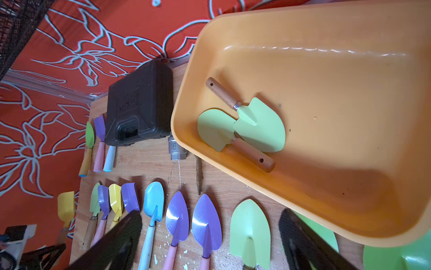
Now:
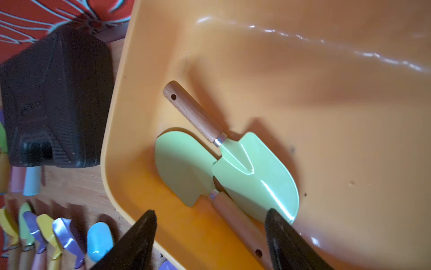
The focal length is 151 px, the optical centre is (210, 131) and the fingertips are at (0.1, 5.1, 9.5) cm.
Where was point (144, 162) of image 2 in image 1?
[191, 129]
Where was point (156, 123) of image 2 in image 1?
[199, 107]
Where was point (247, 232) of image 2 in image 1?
[254, 152]
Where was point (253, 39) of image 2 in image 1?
[254, 53]
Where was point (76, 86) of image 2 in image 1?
[157, 88]
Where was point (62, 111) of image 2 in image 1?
[148, 101]
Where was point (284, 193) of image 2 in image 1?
[276, 131]
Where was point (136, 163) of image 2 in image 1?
[187, 127]
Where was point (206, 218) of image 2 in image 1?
[230, 156]
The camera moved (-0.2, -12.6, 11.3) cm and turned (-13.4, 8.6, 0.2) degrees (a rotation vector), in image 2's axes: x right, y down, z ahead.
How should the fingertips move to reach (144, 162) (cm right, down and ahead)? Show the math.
Match in image 1: (191, 129)
Lens distortion: small
Corrected for the turn = (191, 129) rotated by (13.4, -8.6, -0.2) degrees = (166, 92)
Disparity in y = 92 - 162 = -70 px
Pixels from centre = 92 - 131 = -39 px
Depth = (focal length * move down - pixels from centre * move ahead) / disparity = (151 * (-12.6) - (-39) * 11.3) / (-70) = (-1902.6 - (-440.7)) / (-70) = -1461.9 / (-70) = 20.9 cm
Right of the camera ≈ -9.2 cm
Down from the camera ≈ 3.9 cm
From the fingertips = (right, down, depth) - fingertips = (-9.2, 3.9, 20.9) - (0.1, 5.1, 9.5) = (-9.3, -1.2, 11.4) cm
Between the fingers? no
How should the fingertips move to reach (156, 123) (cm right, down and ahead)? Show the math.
Match in image 1: (199, 107)
Lens distortion: small
Corrected for the turn = (199, 107) rotated by (13.4, -8.6, -0.2) degrees = (174, 68)
Disparity in y = 68 - 123 = -55 px
Pixels from centre = 68 - 131 = -63 px
Depth = (focal length * move down - pixels from centre * move ahead) / disparity = (151 * (-12.6) - (-63) * 11.3) / (-55) = (-1902.6 - (-711.9)) / (-55) = -1190.7 / (-55) = 21.6 cm
Right of the camera = (x - centre x) * depth / focal length = (156 - 210) * 21.6 / 151 = -7.7 cm
Down from the camera = (y - centre y) * depth / focal length = (123 - 131) * 21.6 / 151 = -1.1 cm
From the fingertips = (right, down, depth) - fingertips = (-7.7, -1.1, 21.6) - (0.1, 5.1, 9.5) = (-7.8, -6.2, 12.1) cm
Between the fingers? no
